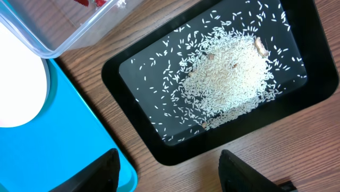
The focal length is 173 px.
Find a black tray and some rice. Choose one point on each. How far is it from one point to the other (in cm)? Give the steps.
Black tray: pixel (121, 81), depth ≈ 27.7 cm
Rice: pixel (228, 80), depth ≈ 26.5 cm
Difference in the image plane ≈ 16.8 cm
Depth difference = 27.7 − 26.5 = 1.2 cm
Total distance = √(difference in the image plane² + depth difference²) = √(16.8² + 1.2²) = 16.8 cm
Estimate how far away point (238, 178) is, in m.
0.070
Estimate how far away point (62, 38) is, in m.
0.270
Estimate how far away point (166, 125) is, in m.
0.297
